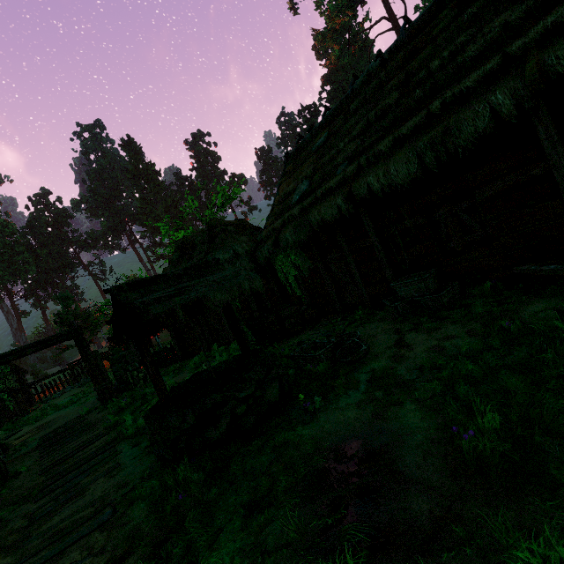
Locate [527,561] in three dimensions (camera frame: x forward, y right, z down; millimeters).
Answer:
(1439, 1253, 1428)

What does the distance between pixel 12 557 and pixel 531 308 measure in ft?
27.6

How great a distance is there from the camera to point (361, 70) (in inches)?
1801

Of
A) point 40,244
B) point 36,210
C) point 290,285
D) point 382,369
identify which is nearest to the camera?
point 382,369

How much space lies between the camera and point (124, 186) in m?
60.8

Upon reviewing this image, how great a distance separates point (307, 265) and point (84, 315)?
31.0 meters

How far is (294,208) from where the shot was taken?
10609 mm

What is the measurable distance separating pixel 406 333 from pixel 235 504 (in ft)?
14.5

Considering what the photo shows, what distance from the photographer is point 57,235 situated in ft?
160

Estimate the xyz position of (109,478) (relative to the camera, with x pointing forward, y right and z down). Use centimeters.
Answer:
(509, -311, 356)

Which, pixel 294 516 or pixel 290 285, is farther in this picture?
pixel 290 285

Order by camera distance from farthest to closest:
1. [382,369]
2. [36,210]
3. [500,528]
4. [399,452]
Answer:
[36,210], [382,369], [399,452], [500,528]

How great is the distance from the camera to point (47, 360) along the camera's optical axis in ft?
175

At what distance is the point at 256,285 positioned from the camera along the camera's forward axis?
5066 mm

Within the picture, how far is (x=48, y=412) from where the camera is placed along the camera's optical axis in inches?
655

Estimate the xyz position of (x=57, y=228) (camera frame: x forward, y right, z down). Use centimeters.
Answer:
(5188, -4126, -981)

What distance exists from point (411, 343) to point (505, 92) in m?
4.63

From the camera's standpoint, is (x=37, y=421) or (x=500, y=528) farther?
(x=37, y=421)

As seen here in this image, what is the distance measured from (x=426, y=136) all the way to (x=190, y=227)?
23174mm

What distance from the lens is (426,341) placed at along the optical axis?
5078 mm

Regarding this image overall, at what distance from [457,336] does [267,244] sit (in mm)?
8375

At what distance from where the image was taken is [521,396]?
289 cm

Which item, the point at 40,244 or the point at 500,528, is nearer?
the point at 500,528
